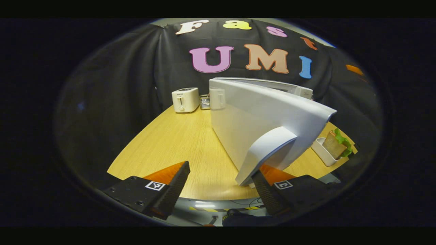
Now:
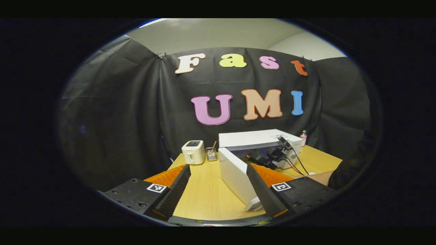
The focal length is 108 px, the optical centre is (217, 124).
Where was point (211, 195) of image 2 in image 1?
[196, 142]
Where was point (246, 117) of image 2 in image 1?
[248, 66]
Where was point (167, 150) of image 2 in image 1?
[159, 101]
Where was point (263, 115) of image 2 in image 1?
[267, 68]
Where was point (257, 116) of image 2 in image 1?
[260, 68]
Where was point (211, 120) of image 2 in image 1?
[208, 68]
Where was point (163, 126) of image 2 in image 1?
[156, 75]
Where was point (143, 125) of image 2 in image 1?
[134, 75]
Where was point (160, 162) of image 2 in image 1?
[149, 115]
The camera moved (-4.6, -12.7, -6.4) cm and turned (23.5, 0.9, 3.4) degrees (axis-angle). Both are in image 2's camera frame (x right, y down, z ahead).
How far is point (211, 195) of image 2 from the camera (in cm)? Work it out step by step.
In image 1: (196, 142)
Lens distortion: too large to triangulate
Estimated depth ≈ 37.3 cm
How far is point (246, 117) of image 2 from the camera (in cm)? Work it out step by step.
In image 1: (248, 66)
Lens distortion: too large to triangulate
Estimated depth ≈ 84.8 cm
